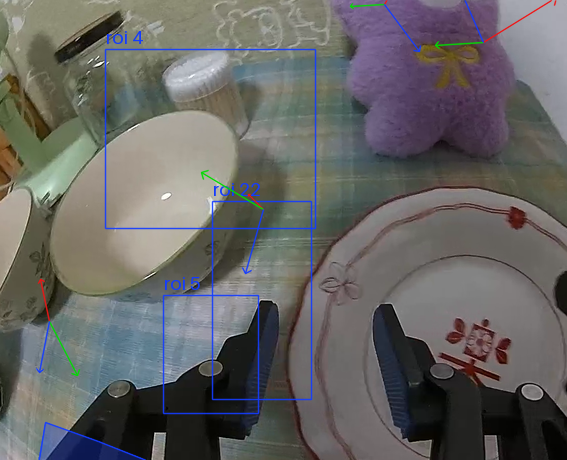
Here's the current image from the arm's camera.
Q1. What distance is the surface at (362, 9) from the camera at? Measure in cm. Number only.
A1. 17.7

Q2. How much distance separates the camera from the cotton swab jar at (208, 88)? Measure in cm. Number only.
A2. 21.6

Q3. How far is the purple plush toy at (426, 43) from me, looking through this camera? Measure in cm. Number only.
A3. 16.0

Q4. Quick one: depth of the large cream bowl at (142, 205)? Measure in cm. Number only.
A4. 19.7

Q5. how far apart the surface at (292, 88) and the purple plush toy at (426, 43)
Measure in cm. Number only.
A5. 15.8

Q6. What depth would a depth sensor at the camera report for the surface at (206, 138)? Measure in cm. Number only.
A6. 17.2

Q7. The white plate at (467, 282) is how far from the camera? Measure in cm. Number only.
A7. 14.7

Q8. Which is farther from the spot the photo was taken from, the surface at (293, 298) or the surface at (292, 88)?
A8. surface at (292, 88)

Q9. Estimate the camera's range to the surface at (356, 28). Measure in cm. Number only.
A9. 19.5

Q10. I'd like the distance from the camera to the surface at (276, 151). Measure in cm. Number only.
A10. 24.6

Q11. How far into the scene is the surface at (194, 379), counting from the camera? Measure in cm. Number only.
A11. 7.3

